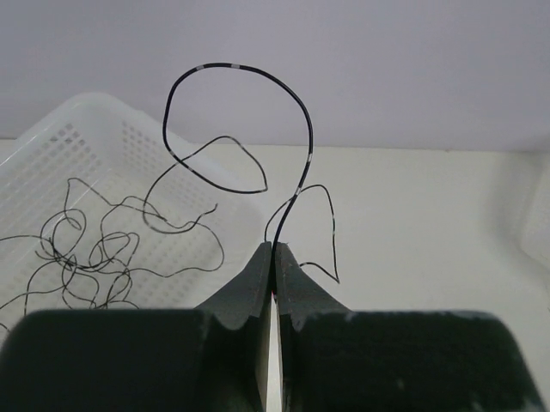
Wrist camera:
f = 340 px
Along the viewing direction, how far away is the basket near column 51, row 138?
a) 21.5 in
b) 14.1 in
b)
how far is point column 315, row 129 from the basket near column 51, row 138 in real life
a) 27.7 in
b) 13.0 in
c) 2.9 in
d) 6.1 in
b)
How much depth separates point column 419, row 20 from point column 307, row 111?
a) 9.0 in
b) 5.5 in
b)
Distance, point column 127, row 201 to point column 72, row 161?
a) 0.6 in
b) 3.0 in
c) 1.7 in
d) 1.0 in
b)
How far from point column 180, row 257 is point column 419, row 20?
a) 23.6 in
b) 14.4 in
b)
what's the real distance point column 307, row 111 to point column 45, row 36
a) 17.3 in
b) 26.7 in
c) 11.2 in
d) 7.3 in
c)
